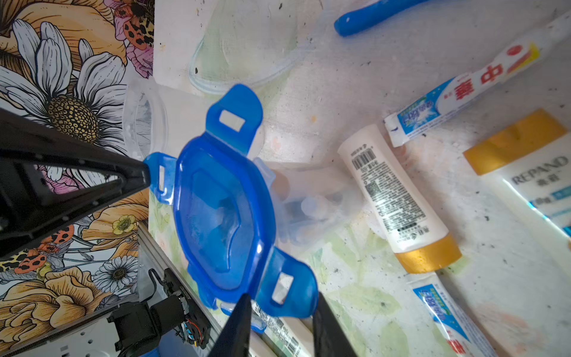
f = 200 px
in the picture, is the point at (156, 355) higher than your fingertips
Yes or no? No.
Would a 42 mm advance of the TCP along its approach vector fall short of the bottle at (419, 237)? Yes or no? Yes.
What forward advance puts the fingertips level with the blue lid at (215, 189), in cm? 3.7 cm.
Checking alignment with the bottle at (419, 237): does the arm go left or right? Right.
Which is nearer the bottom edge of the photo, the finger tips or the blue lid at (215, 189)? The finger tips.
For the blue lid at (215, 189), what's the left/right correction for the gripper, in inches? 1.5 in to the left.
